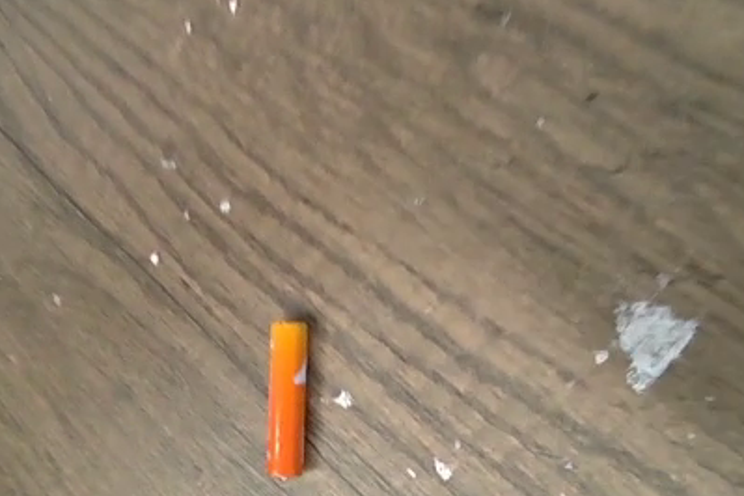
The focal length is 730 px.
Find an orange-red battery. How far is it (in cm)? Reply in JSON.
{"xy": [289, 336], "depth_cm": 20.1}
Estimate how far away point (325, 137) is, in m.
0.206
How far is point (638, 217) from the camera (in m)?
0.169
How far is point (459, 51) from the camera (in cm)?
18.9
